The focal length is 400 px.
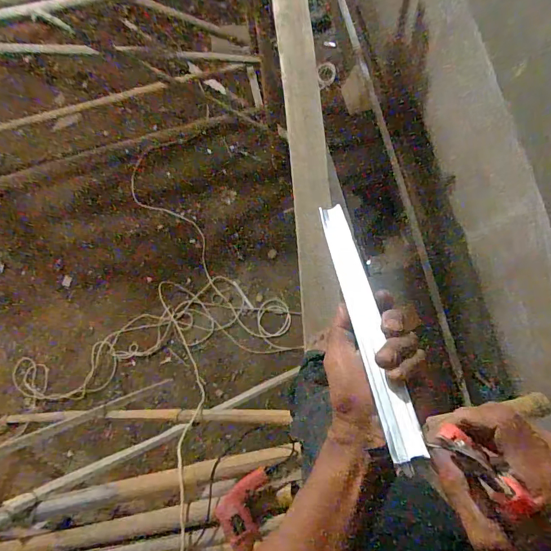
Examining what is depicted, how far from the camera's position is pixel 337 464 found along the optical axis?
1.037 feet

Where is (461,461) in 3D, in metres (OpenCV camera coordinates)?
(0.117, 0.116, 0.251)

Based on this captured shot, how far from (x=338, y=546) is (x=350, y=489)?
1.51 inches

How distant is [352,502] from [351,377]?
9.5 centimetres

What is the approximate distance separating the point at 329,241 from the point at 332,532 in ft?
0.87

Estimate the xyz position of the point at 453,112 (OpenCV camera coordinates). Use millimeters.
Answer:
(211, -193, 473)

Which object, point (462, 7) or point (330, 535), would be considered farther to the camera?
point (462, 7)

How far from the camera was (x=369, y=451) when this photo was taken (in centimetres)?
31.8

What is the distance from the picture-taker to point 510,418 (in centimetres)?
23.4

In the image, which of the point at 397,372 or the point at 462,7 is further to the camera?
the point at 462,7

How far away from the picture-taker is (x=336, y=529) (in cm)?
29.6

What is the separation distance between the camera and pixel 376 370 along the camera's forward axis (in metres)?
0.32

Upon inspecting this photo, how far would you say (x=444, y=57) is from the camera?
1.519 feet

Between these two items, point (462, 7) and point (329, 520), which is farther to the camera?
point (462, 7)

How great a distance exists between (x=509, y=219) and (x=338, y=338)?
255mm

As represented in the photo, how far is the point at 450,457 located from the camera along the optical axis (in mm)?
256

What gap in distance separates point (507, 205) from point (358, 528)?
368 millimetres

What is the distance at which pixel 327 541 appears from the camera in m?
0.29

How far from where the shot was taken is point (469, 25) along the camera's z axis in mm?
429

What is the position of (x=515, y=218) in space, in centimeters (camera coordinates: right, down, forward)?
(27.1, -6.4, 45.0)
